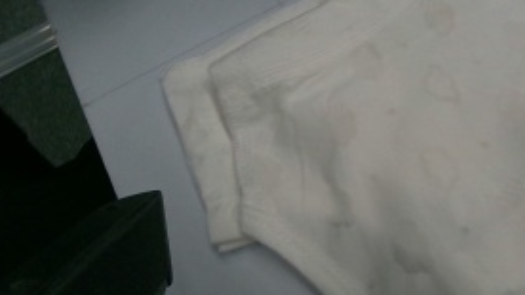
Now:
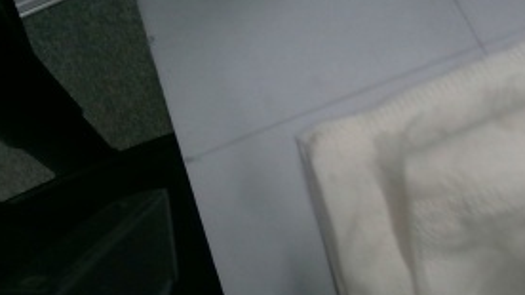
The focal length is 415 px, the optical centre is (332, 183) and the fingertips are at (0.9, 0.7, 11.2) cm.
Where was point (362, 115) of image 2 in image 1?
[200, 55]
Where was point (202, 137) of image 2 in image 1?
[95, 89]
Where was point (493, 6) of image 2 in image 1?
out of view
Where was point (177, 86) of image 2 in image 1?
[78, 59]
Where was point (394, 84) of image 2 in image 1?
[222, 34]
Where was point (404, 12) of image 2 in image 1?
out of view
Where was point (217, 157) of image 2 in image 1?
[106, 99]
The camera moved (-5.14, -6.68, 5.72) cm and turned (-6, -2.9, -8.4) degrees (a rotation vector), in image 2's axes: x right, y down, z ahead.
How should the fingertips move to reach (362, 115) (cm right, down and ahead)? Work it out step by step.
Same point in image 1: (200, 55)
Lens distortion: small
Without the rotation = (200, 55) rotated by (6, 2.9, 8.4) degrees = (242, -9)
Parallax in y = -9 - 115 = -124 px
Pixels from centre = -9 - 183 = -192 px
Depth = (focal length * move down - pixels from centre * move ahead) / parallax = (415 * (-6.68) - (-192) * 5.72) / (-124) = (-2772.2 - (-1098.24)) / (-124) = -1673.96 / (-124) = 13.5 cm
Right of the camera = (x - centre x) * depth / focal length = (362 - 332) * 13.5 / 415 = 1.0 cm
Down from the camera = (y - centre y) * depth / focal length = (115 - 183) * 13.5 / 415 = -2.2 cm
Offset = (right, down, depth) - fingertips = (1.0, -2.2, 13.5) - (0.9, 0.7, 11.2) = (0.1, -2.9, 2.3) cm
If I closed now, would that point be between the fingertips? no
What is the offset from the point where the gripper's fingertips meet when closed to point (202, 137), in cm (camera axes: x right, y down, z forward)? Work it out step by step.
Same point in image 1: (95, 89)
Lens distortion: small
Without the rotation = (95, 89) rotated by (6, 2.9, 8.4) degrees = (134, 13)
Parallax in y = 13 - 137 = -124 px
Pixels from centre = 13 - 183 = -170 px
Depth = (focal length * move down - pixels from centre * move ahead) / parallax = (415 * (-6.68) - (-170) * 5.72) / (-124) = (-2772.2 - (-972.4)) / (-124) = -1799.8 / (-124) = 14.5 cm
Right of the camera = (x - centre x) * depth / focal length = (202 - 332) * 14.5 / 415 = -4.5 cm
Down from the camera = (y - centre y) * depth / focal length = (137 - 183) * 14.5 / 415 = -1.6 cm
Offset = (right, down, depth) - fingertips = (-4.5, -1.6, 14.5) - (0.9, 0.7, 11.2) = (-5.4, -2.3, 3.3) cm
If I closed now, would that point be between the fingertips? no
